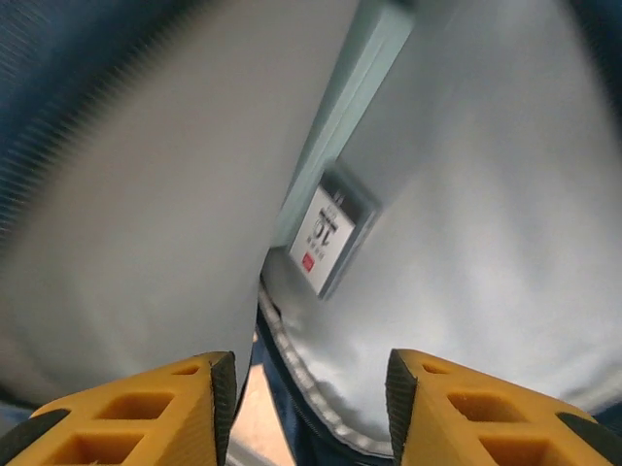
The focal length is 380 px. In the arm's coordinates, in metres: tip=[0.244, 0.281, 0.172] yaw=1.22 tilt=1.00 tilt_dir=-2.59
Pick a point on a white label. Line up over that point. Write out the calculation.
White label: pixel (316, 262)
Where the gripper would land: (521, 325)
Offset right in the picture ≈ -0.144 m
Offset up in the picture ≈ 0.029 m
Picture right, in the arm's axes = (cos(yaw), sin(yaw)) = (cos(1.22), sin(1.22)) = (0.344, 0.939)
Picture up, in the arm's axes = (-sin(yaw), cos(yaw)) = (-0.939, 0.344)
Move = offset right × picture right + offset up × picture up = -0.144 × (0.344, 0.939) + 0.029 × (-0.939, 0.344) = (-0.077, -0.125) m
Target = tip + move = (0.244, 0.281) + (-0.077, -0.125) = (0.167, 0.156) m
Length of the move = √((-0.077)² + (-0.125)²) = 0.147 m
Lined up already (within 0.02 m)? 0.147 ≥ 0.02, so no
